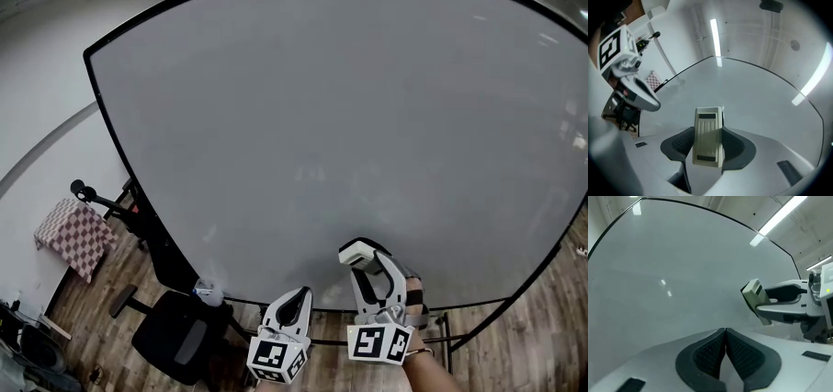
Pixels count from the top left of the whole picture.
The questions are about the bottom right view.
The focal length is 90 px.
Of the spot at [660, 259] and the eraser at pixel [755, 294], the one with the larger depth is the spot at [660, 259].
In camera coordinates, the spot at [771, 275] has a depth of 340 millimeters.
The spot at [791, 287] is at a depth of 133 millimeters.
